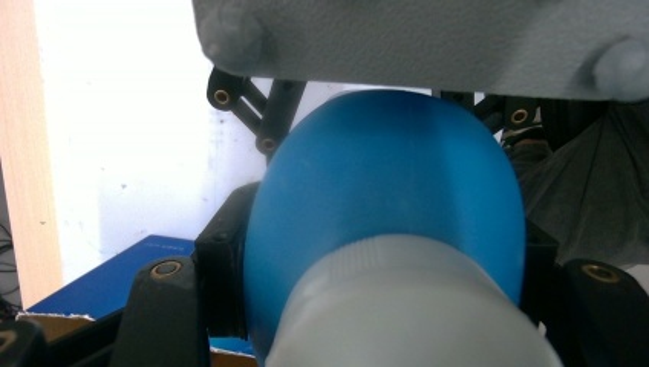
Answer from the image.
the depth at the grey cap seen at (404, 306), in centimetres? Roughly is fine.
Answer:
Approximately 5 cm.
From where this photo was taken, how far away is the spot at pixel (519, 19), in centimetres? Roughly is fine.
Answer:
Approximately 5 cm.
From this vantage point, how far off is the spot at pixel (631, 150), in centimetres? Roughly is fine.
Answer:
Approximately 39 cm.
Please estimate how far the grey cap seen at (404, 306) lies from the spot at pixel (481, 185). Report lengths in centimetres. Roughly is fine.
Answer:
Approximately 4 cm.
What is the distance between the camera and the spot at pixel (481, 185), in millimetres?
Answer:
Approximately 71 mm.
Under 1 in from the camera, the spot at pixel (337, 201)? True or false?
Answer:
False.
